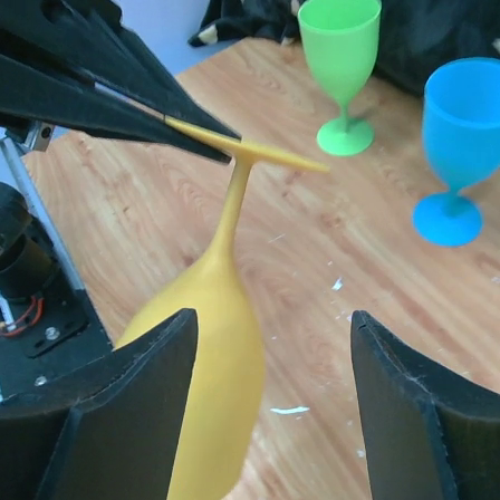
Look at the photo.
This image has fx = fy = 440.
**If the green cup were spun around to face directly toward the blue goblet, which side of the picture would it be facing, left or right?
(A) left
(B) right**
B

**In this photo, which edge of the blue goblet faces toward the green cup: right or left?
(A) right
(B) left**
B

